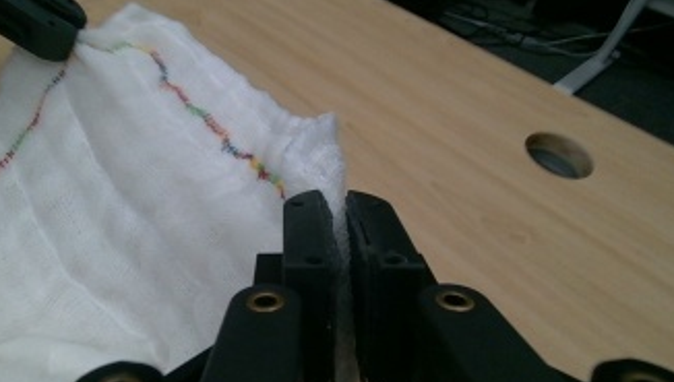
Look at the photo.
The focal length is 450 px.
(1) Is the spot at pixel (x=327, y=87) less than 50 cm from the camera?
Solution: Yes.
(2) What is the true 3D distance from the spot at pixel (x=635, y=19) to the spot at pixel (x=524, y=46)?
Solution: 34.7 cm.
(3) Is the spot at pixel (x=234, y=139) nearer to the point the photo was taken from than the spot at pixel (x=559, y=27)?
Solution: Yes.
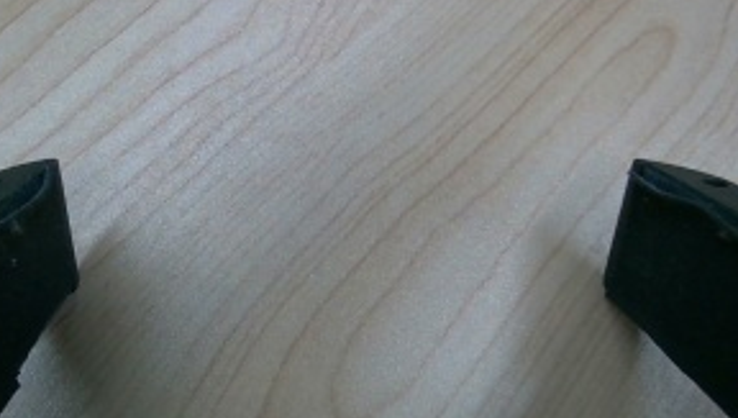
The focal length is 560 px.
(4) Is the spot at pixel (x=239, y=198) less than 17 cm from the camera?
Solution: Yes.
(5) What is the true 3D distance from the spot at pixel (x=344, y=124) to the spot at pixel (x=103, y=183)?
Solution: 4.7 cm.
(6) Is the spot at pixel (x=103, y=183) nearer to the point the photo was taken from than the spot at pixel (x=626, y=88)?
Solution: Yes.
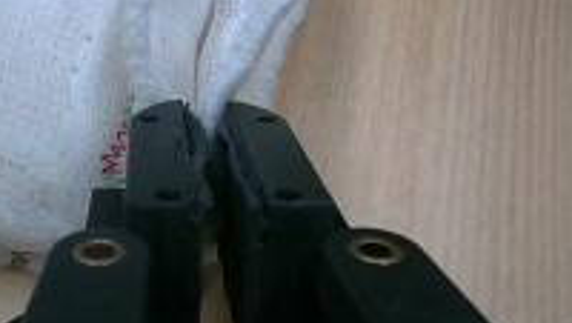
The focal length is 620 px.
(7) Is the spot at pixel (x=356, y=10) less than 30 cm from the camera?
Solution: Yes.
(8) What is the true 3D distance from the spot at pixel (x=513, y=21) to the spot at pixel (x=356, y=10)?
Solution: 3.4 cm.
(9) Is the spot at pixel (x=10, y=284) nearer to the point the photo was taken from than the spot at pixel (x=524, y=27)?
Solution: Yes.
